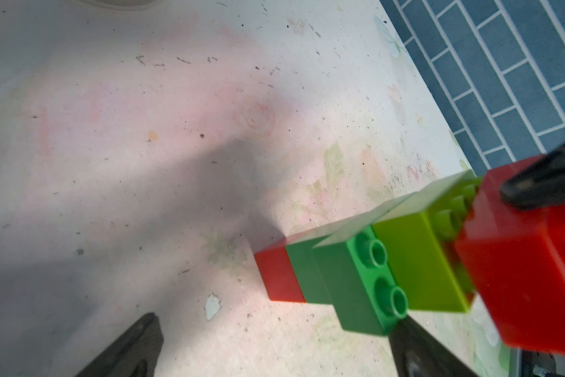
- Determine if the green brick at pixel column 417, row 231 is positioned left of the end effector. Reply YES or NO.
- NO
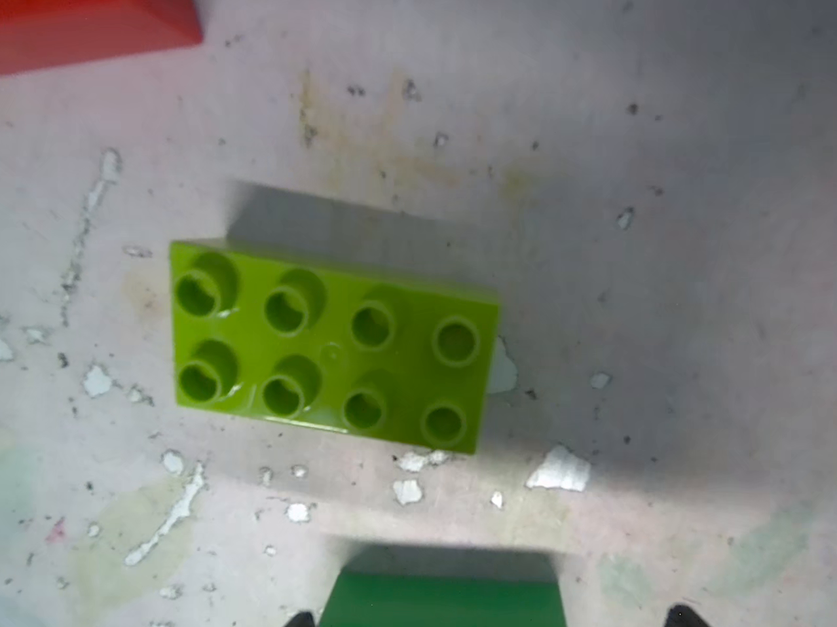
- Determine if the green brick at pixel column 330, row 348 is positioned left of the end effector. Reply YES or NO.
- YES
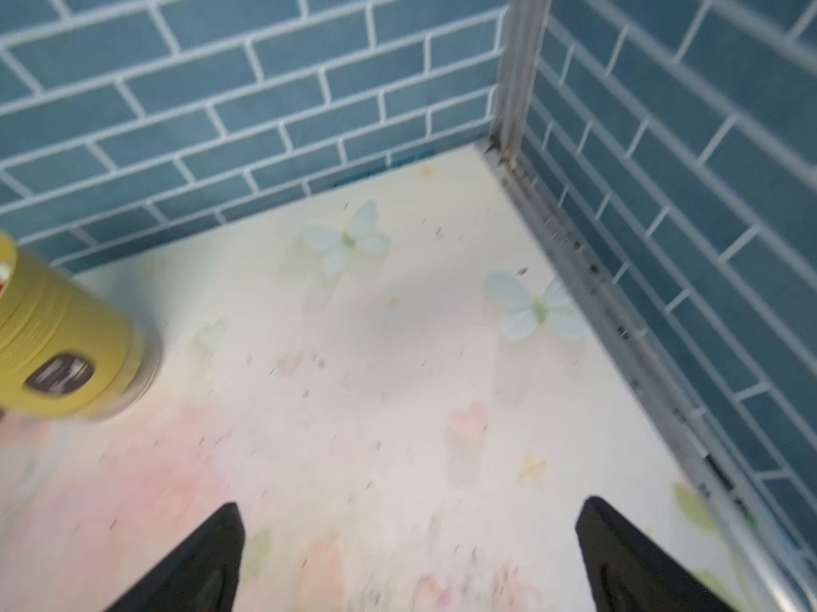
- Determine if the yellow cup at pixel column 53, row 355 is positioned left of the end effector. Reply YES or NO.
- YES
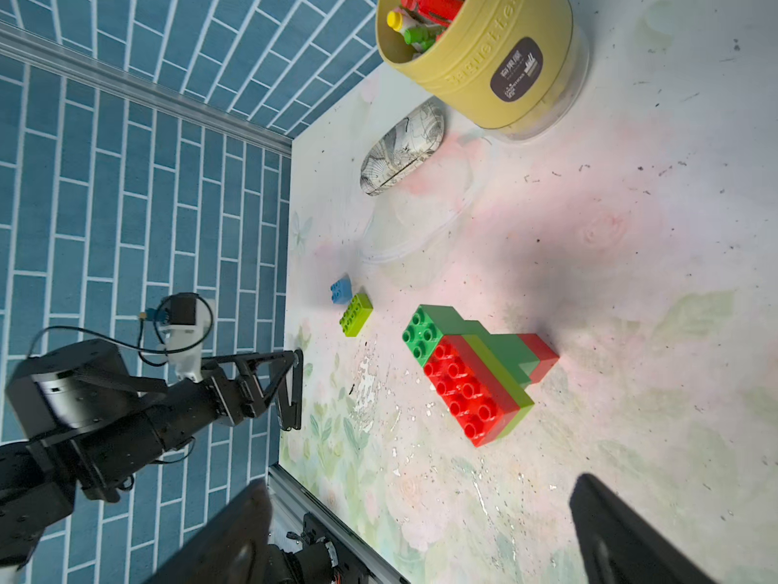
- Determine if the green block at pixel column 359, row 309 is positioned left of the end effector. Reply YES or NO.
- YES
